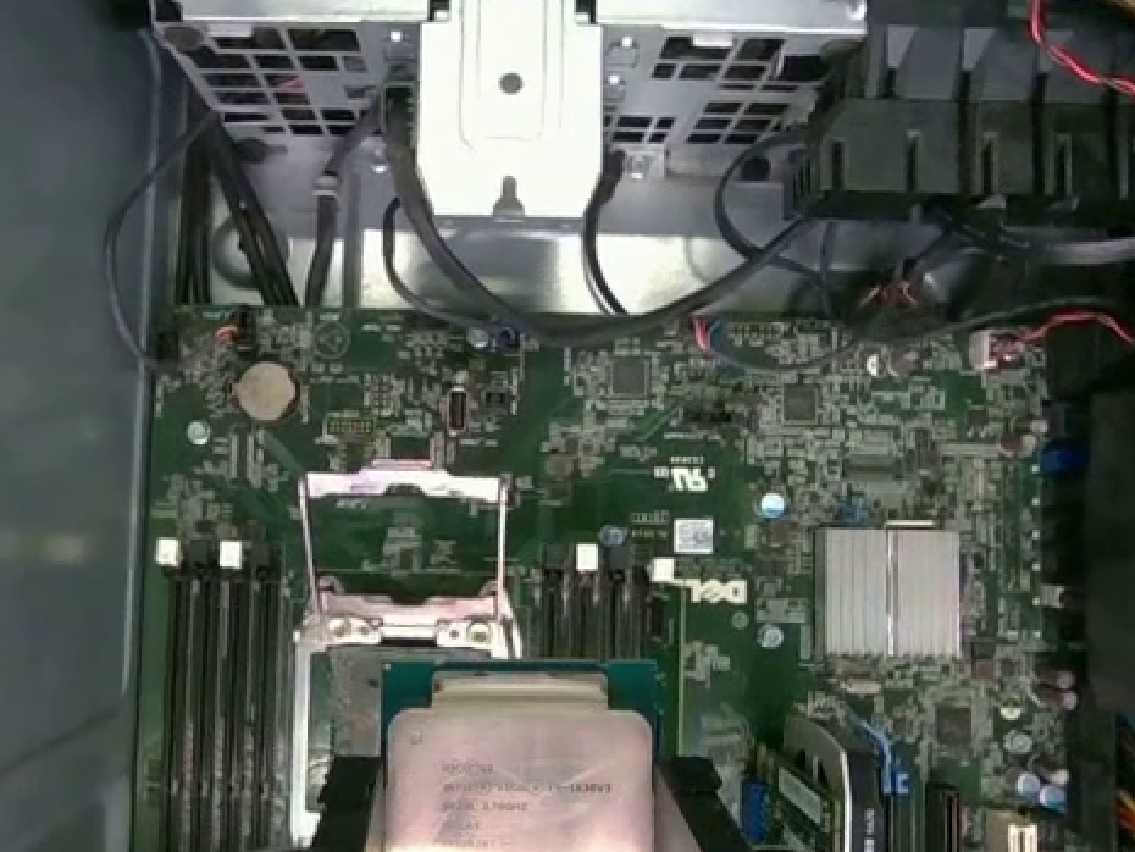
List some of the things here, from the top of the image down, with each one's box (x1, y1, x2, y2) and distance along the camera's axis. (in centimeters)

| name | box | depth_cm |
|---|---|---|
| black cable | [303, 103, 381, 308] | 34.8 |
| black cable | [207, 115, 298, 305] | 34.6 |
| black cable | [581, 151, 627, 315] | 33.6 |
| black cable | [708, 298, 1123, 378] | 32.5 |
| black memory slot | [251, 561, 283, 845] | 32.3 |
| black memory slot | [539, 564, 566, 659] | 31.9 |
| black memory slot | [566, 571, 600, 659] | 31.9 |

